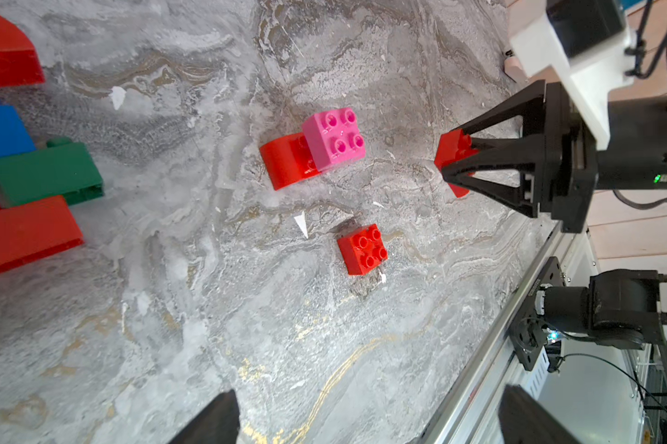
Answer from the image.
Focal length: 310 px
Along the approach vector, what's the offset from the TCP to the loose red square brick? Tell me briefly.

156mm forward.

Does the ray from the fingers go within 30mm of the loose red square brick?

nope

